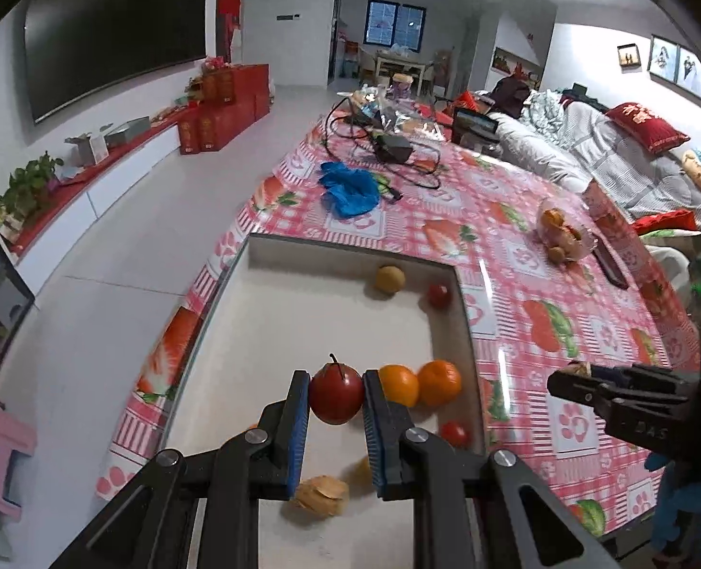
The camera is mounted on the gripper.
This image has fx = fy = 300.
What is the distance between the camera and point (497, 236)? 40.1 cm.
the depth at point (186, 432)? 16.4 cm.
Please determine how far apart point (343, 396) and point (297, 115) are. 310.1 cm.
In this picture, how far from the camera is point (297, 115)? 260.1 cm.
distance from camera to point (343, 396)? 10.4 cm.
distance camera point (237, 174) 158.2 cm.
